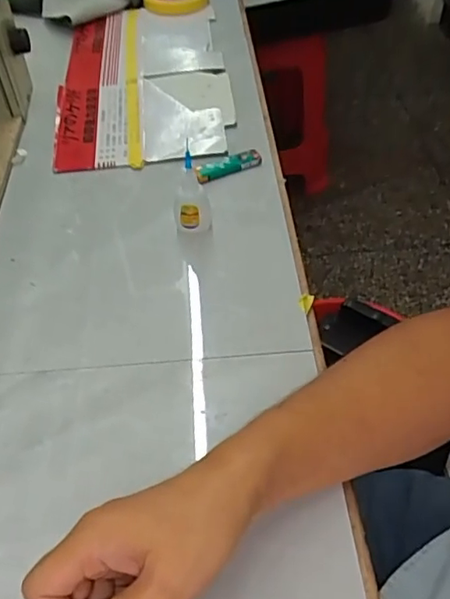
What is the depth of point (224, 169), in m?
0.640
